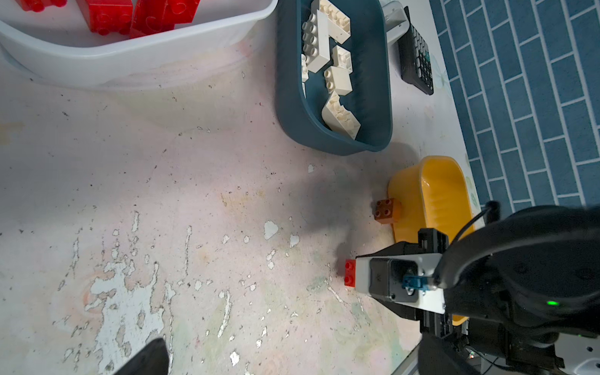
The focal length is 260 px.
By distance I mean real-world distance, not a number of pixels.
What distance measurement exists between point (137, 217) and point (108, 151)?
57mm

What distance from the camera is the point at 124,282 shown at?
205 millimetres

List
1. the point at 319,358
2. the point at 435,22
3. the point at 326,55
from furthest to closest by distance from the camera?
the point at 435,22
the point at 326,55
the point at 319,358

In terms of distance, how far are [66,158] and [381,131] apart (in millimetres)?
345

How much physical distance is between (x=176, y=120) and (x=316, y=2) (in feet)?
0.893

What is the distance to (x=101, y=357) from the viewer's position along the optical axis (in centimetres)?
18.8

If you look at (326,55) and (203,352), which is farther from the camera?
(326,55)

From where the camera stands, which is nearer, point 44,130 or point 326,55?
point 44,130

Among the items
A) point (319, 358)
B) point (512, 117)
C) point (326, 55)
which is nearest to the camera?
point (319, 358)

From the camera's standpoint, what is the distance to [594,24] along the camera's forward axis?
1.840 ft

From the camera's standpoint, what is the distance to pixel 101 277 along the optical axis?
7.77 inches

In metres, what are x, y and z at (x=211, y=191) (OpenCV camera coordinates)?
(-0.091, 0.005, 0.262)

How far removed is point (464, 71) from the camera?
746mm

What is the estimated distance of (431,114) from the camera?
1.985 feet

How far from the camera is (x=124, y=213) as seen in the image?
0.214 m

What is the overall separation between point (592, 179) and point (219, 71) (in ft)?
2.663

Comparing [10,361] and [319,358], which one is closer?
[10,361]

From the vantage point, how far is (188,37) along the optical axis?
212 millimetres

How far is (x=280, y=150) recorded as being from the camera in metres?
0.324

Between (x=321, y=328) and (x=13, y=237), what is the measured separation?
0.300 meters

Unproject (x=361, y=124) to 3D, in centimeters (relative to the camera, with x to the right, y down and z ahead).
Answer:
(9.2, -8.7, 39.3)

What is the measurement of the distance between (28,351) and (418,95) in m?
0.678

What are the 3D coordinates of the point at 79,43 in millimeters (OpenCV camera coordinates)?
(-184, -112, 214)
